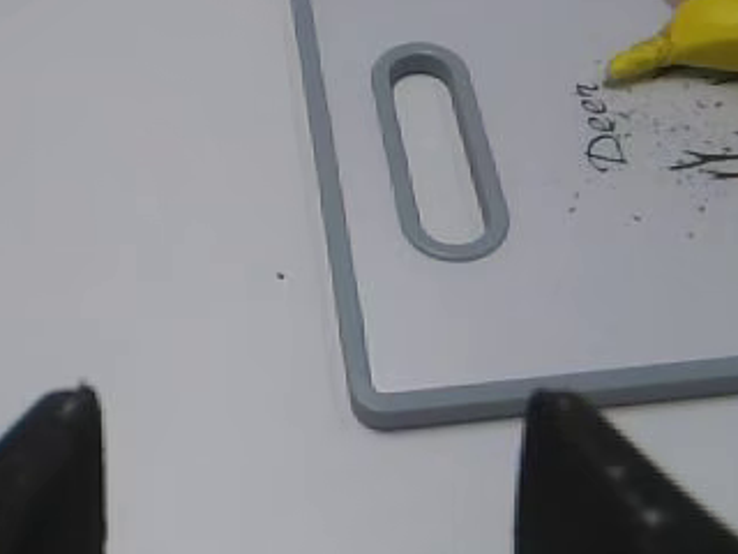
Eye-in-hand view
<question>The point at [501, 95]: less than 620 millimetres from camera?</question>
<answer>yes</answer>
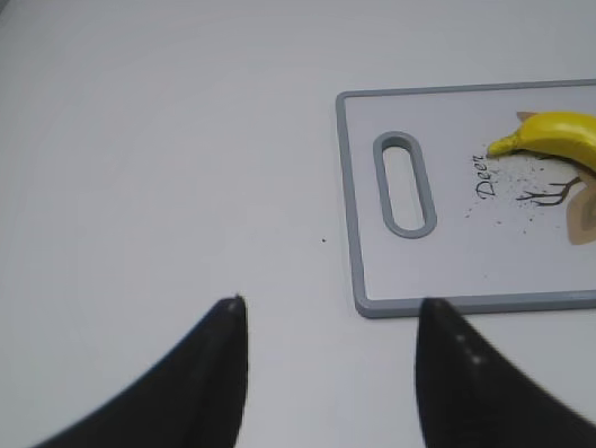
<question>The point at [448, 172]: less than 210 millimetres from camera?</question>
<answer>no</answer>
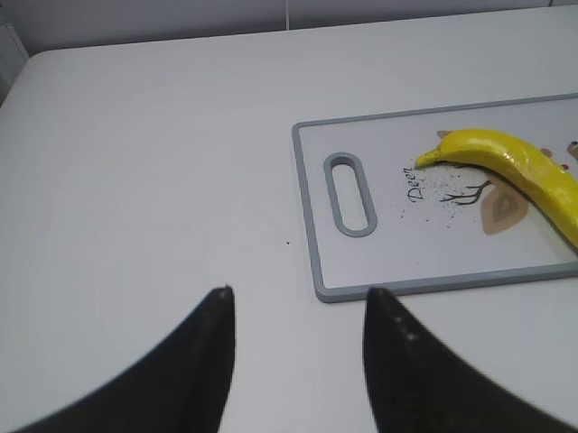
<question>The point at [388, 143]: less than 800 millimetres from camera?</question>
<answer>yes</answer>
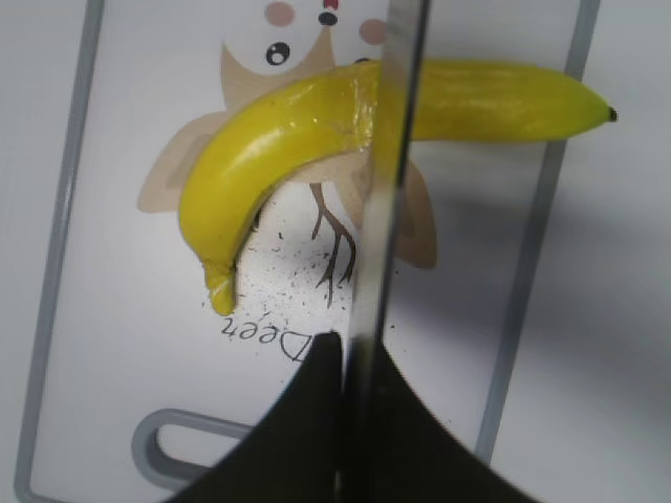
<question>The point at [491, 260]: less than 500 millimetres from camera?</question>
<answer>yes</answer>
